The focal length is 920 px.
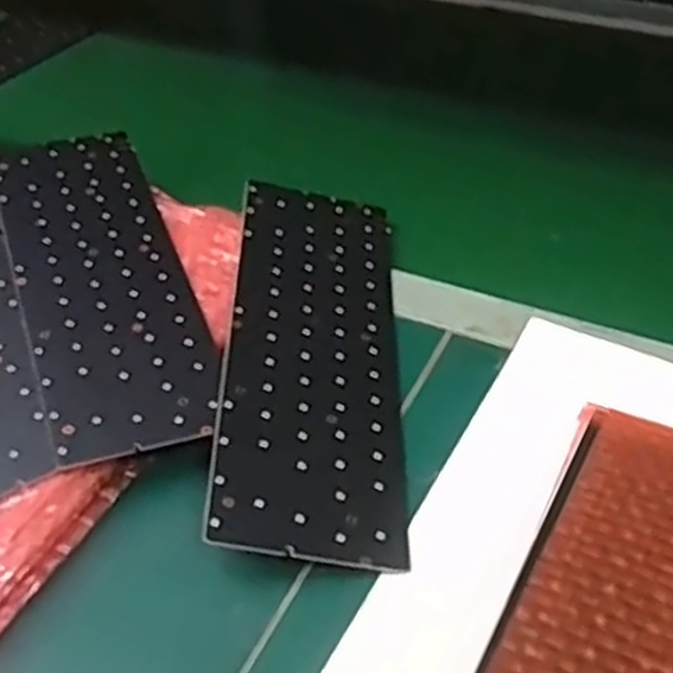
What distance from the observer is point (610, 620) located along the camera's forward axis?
0.33 metres

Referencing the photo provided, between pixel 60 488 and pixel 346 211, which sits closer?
pixel 60 488

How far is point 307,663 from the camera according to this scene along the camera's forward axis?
371mm

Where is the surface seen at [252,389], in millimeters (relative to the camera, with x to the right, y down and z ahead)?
(-42, 27, 460)

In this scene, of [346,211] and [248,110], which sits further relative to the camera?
[248,110]

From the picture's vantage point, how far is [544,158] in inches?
37.05

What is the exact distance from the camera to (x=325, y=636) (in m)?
0.38

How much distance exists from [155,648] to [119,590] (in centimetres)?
3.5

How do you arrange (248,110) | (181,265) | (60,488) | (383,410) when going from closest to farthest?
(60,488) < (383,410) < (181,265) < (248,110)

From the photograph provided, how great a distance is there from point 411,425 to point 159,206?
0.731 ft

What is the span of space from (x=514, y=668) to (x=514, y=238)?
28.34 inches

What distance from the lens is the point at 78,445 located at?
0.43 meters

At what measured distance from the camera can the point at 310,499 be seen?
419mm

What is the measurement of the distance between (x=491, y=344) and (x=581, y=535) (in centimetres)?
16.6

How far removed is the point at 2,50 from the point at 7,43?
0.01m

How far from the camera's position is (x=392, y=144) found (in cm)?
94.0

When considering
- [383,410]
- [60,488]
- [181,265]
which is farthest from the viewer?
[181,265]

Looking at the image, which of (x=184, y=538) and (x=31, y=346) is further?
(x=31, y=346)

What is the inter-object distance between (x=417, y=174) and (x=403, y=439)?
0.54m

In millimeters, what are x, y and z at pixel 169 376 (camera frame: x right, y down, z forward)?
(-86, 21, 470)

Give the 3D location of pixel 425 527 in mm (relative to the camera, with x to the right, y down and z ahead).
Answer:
(41, 89, 421)

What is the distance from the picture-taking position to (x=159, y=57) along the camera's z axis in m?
0.87

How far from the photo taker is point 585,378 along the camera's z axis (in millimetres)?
495
